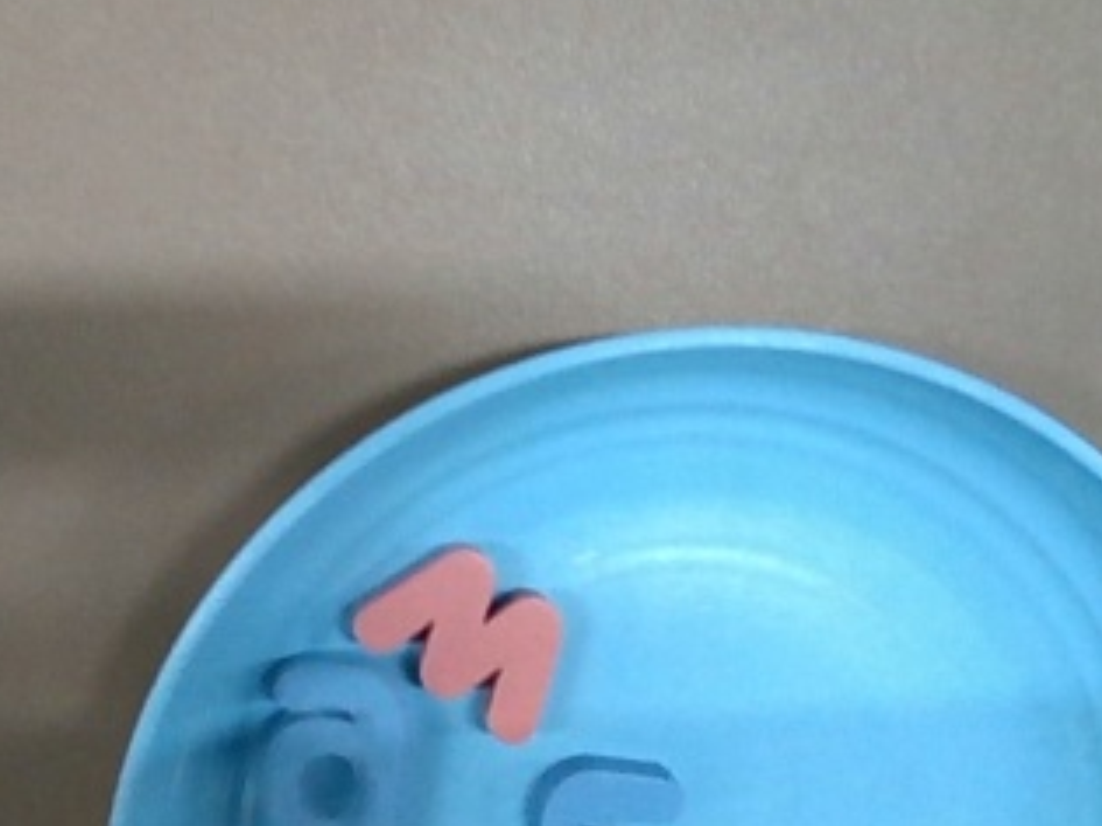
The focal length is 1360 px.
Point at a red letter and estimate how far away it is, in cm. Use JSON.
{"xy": [481, 642], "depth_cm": 22.7}
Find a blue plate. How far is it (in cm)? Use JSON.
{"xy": [893, 649], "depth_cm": 23.3}
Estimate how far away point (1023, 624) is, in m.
0.231
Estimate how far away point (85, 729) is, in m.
0.237
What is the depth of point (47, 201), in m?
0.224
